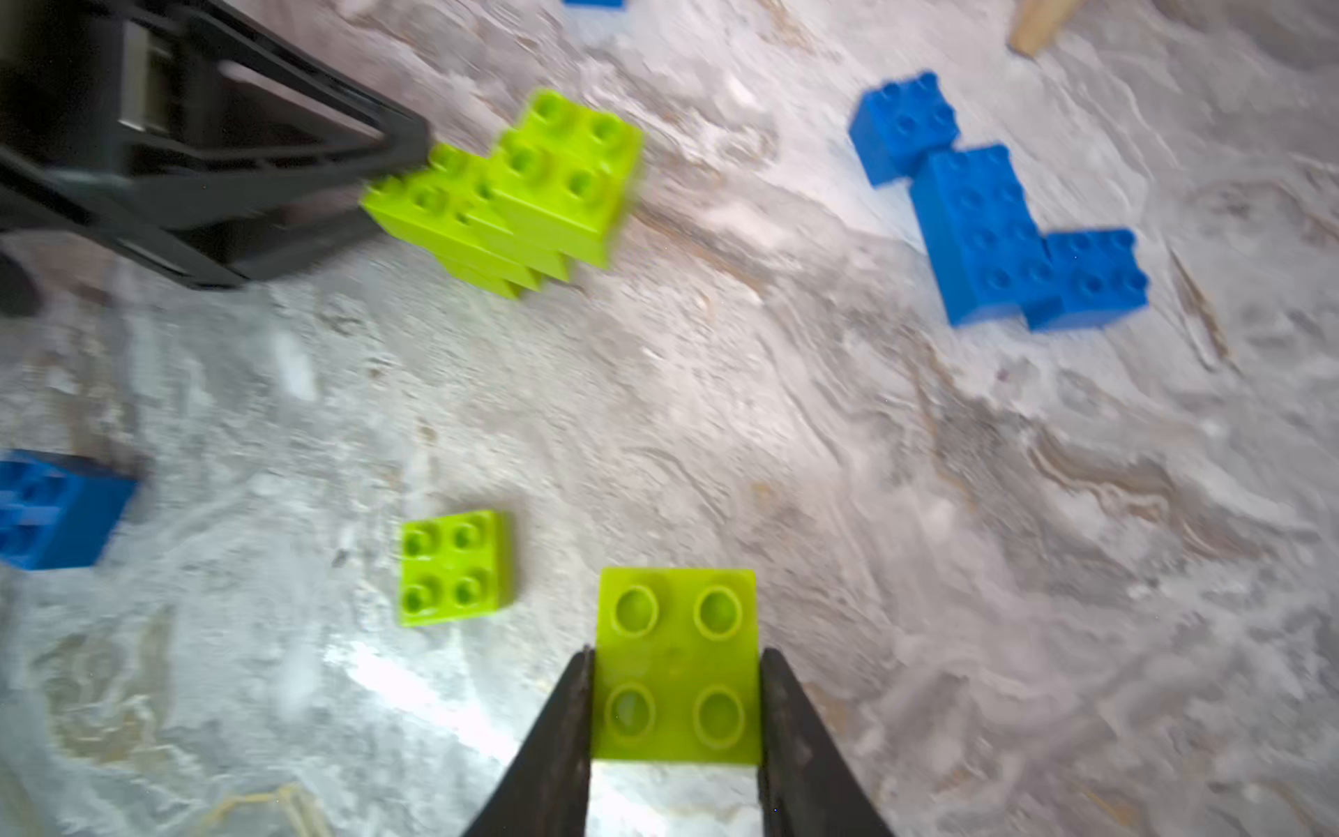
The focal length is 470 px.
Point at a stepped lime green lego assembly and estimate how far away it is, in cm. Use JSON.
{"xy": [527, 207], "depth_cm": 12.5}
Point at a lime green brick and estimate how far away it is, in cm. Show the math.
Position in the image: (565, 164)
Edge pixels: (494, 149), (629, 198)
Size in pixels = sqrt((629 - 494)^2 + (198 - 149)^2) = 144 px
Actual size ≈ 3.8 cm
Depth = focal length * actual size / size in pixels = 470 * 3.8 / 144 = 12.4 cm
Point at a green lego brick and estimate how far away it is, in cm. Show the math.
Position in the image: (676, 707)
Edge pixels: (595, 664), (758, 667)
Size in pixels = sqrt((758 - 595)^2 + (667 - 664)^2) = 163 px
Actual size ≈ 3.1 cm
Depth = focal length * actual size / size in pixels = 470 * 3.1 / 163 = 8.9 cm
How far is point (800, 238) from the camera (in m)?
0.203
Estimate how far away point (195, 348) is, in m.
0.196
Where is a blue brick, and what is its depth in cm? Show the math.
Position in the image: (904, 123)
Edge pixels: (885, 84), (919, 165)
Size in pixels = sqrt((919 - 885)^2 + (165 - 84)^2) = 88 px
Actual size ≈ 3.5 cm
Depth = focal length * actual size / size in pixels = 470 * 3.5 / 88 = 18.7 cm
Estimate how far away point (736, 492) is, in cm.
18.0
